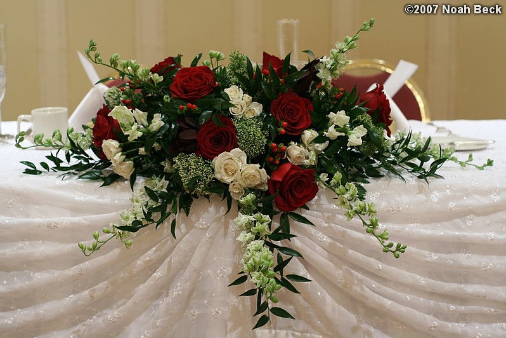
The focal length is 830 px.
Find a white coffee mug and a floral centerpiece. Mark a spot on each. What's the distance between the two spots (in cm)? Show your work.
White coffee mug: pixel (46, 121), depth ~ 182.3 cm
Floral centerpiece: pixel (240, 152), depth ~ 144.7 cm
Offset in the image plane ~ 43.7 cm
Depth offset = 182.3 - 144.7 = 37.6 cm
Straight-line distance = sqrt(offset in the image plane**2 + depth offset**2) = sqrt(43.7**2 + 37.6**2) = 57.6 cm
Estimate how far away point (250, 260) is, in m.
1.37
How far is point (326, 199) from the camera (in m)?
1.51
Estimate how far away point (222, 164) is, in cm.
143.9
